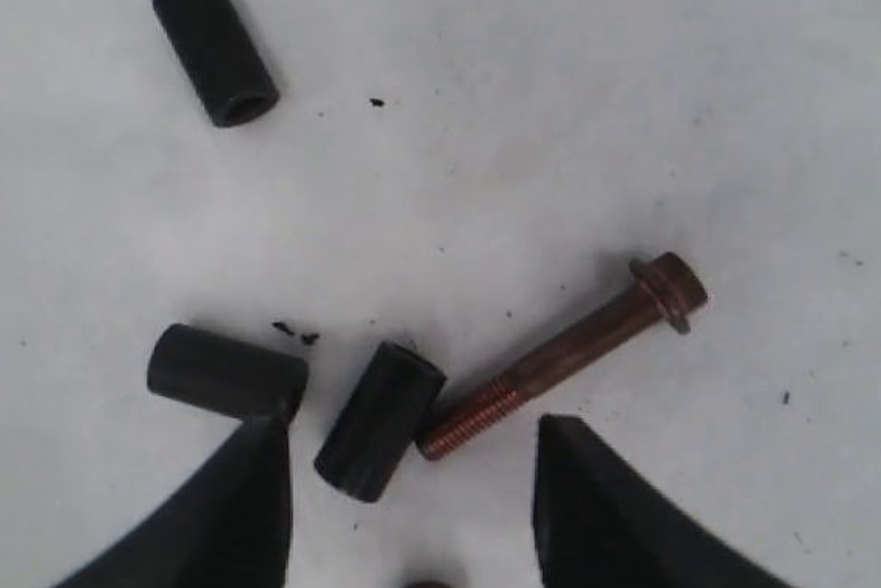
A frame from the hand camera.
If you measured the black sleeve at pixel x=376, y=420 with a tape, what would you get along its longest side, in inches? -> 1.3in
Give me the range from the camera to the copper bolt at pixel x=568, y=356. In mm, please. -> 171mm
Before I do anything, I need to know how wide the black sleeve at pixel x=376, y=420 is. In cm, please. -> 1.7cm
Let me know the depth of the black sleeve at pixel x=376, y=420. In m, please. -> 0.169m
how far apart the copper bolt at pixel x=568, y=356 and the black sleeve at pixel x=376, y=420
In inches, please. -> 1.8in
